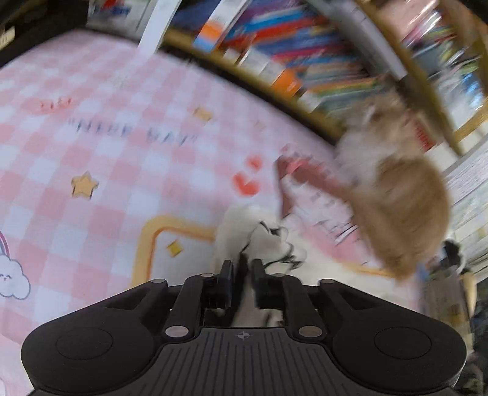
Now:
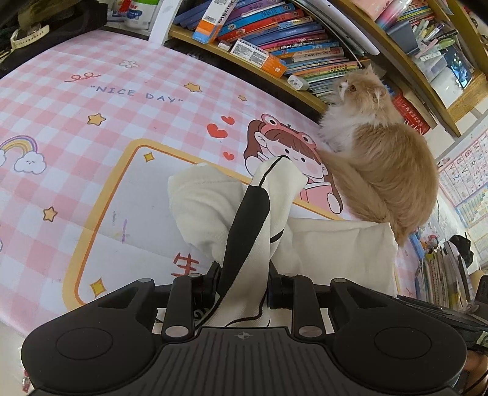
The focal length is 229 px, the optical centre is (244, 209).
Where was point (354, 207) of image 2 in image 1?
[376, 248]
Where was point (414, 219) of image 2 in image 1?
[428, 254]
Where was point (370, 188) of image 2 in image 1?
[392, 228]
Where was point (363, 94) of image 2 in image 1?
[390, 122]
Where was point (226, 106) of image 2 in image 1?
[245, 141]
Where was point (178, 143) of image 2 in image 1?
[206, 217]
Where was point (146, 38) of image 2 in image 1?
[136, 43]
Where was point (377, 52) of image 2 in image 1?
[402, 75]
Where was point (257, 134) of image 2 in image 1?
[285, 179]
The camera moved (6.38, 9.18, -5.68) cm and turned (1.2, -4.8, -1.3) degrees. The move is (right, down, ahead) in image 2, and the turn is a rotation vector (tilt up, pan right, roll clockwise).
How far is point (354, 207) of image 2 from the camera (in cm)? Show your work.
In image 1: (376, 248)
Lens distortion: too large to triangulate
Depth by eye: about 40.2 cm
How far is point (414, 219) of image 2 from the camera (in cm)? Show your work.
In image 1: (428, 254)
Lens distortion: too large to triangulate
Depth by eye: about 38.6 cm
